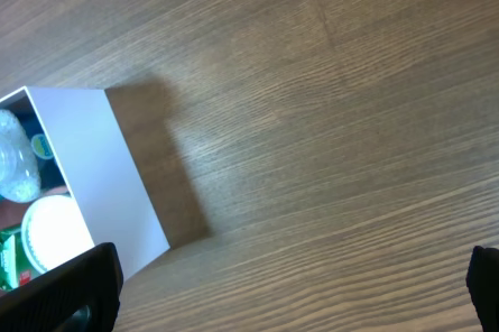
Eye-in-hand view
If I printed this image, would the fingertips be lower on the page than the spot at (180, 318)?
no
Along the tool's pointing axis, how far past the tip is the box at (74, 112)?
~24.8 cm
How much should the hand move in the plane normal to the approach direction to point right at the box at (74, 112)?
left 22.2 cm and down 5.8 cm
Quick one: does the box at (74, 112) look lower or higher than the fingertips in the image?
higher
